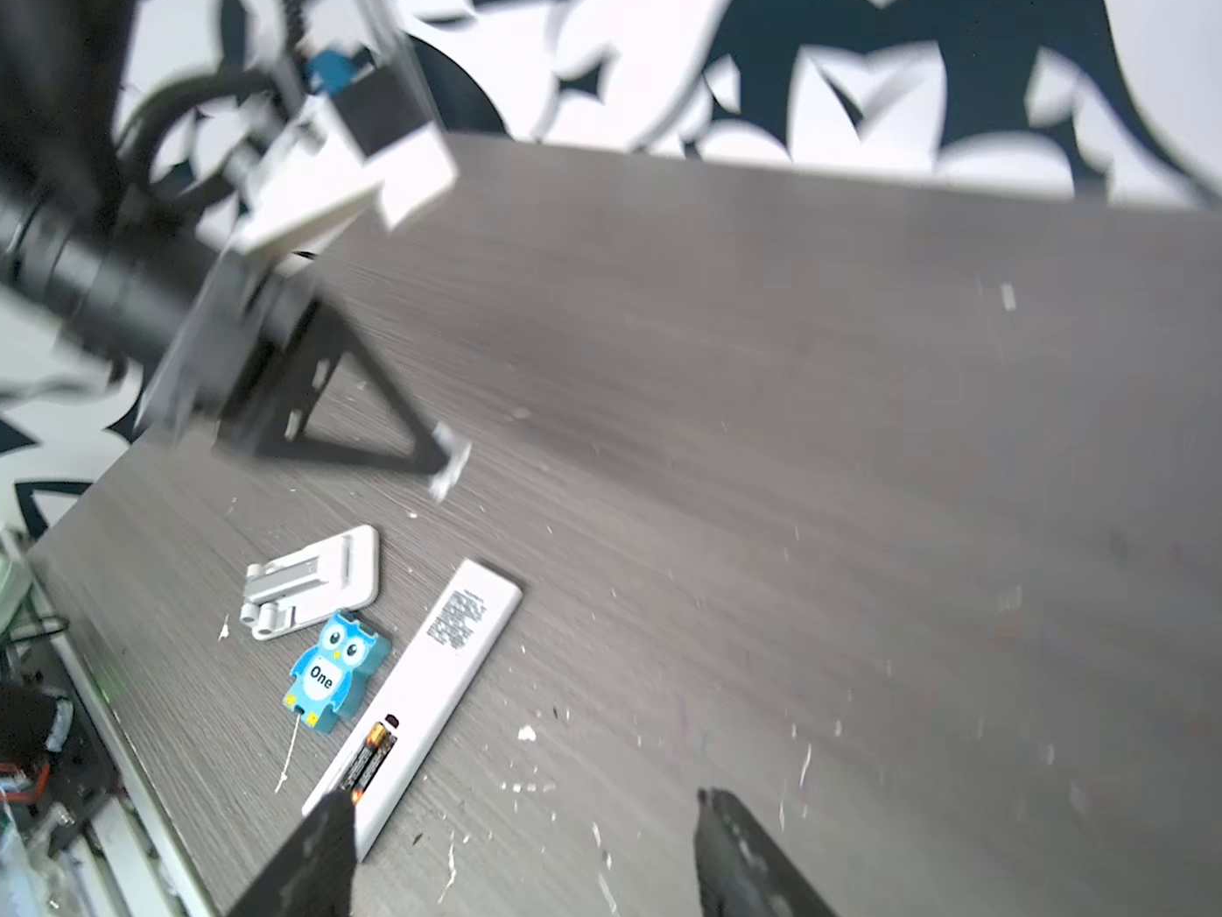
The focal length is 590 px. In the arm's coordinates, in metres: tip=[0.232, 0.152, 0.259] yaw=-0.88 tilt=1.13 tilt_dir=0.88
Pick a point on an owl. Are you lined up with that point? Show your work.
Owl: pixel (332, 671)
Going straight down, the gripper lands at: (708, 898)
Gap right in the image ≈ -0.230 m
Gap up in the image ≈ 0.128 m
Image right, in the arm's axes = (cos(yaw), sin(yaw)) = (cos(-0.88), sin(-0.88)) = (0.637, -0.771)
Image up, in the arm's axes = (-sin(yaw), cos(yaw)) = (0.771, 0.637)
Move = gap right * image right + gap up * image up = -0.230 * (0.637, -0.771) + 0.128 * (0.771, 0.637) = (-0.048, 0.259) m
Goal = tip + move = (0.232, 0.152) + (-0.048, 0.259) = (0.184, 0.411) m
Distance to move = sqrt((-0.048)^2 + 0.259^2) = 0.263 m
Lined up (within 0.02 m)? 0.263 >= 0.02, so no
